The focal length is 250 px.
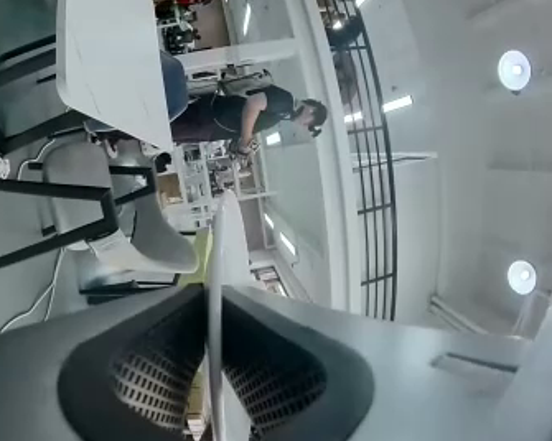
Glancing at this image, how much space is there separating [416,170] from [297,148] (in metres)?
2.38

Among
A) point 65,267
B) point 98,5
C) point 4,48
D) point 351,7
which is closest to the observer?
point 98,5

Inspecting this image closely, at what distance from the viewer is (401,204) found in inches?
186.98

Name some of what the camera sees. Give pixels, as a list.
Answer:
- plate (215,287)

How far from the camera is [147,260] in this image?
657 mm

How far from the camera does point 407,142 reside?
527.3cm

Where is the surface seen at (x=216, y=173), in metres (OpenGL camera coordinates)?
(-0.905, 0.717, -3.742)

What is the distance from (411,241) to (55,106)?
18.814 ft

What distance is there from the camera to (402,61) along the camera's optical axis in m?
4.47

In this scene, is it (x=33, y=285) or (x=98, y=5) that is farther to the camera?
(x=33, y=285)

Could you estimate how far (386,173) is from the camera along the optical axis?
4257 mm

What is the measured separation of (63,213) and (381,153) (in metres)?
4.49

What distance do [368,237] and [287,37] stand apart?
11.725 ft

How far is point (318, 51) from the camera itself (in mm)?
3100

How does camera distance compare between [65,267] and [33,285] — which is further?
[65,267]

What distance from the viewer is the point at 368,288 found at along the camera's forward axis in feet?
15.28

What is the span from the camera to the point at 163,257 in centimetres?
88.8

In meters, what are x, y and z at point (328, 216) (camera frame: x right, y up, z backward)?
(0.785, 0.052, -3.832)
